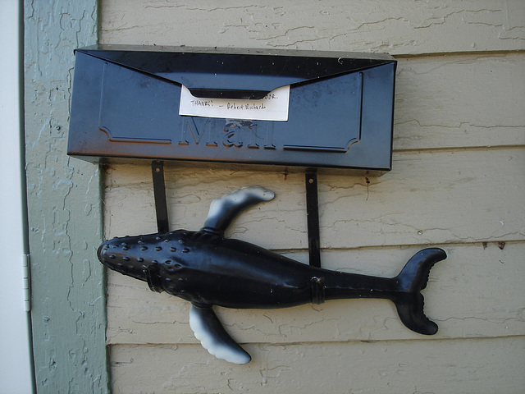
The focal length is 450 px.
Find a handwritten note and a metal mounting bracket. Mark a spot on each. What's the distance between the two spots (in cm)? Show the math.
Handwritten note: pixel (238, 106), depth ~ 52.2 cm
Metal mounting bracket: pixel (312, 217), depth ~ 56.8 cm
Gap across the image ~ 16.1 cm
Depth gap = 56.8 - 52.2 = 4.6 cm
Straight-line distance = sqrt(gap across the image**2 + depth gap**2) = sqrt(16.1**2 + 4.6**2) = 16.7 cm
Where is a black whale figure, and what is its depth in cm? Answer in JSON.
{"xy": [253, 275], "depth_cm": 53.0}
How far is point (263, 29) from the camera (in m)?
0.58
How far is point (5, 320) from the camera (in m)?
0.57
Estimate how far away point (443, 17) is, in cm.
57.4
